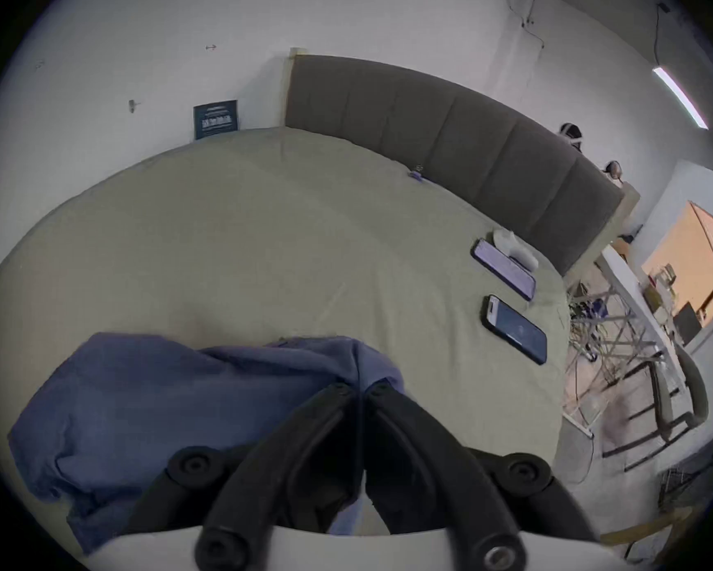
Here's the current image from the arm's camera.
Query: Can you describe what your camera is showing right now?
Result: My gripper is holding a blue cloth over a bed with a light greenish sheet and a grey padded headboard, with two phones lying on it and a white table and a chair off to the right.
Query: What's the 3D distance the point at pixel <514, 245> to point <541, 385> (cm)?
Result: 32.4 cm.
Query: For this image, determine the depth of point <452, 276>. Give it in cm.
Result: 35.8 cm.
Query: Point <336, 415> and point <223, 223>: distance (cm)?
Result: 35.0 cm.
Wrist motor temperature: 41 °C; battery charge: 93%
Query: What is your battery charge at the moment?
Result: My battery charge is 93%.
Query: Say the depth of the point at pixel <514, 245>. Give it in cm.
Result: 45.1 cm.
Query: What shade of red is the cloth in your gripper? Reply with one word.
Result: Blue
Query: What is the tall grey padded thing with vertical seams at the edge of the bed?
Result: A headboard
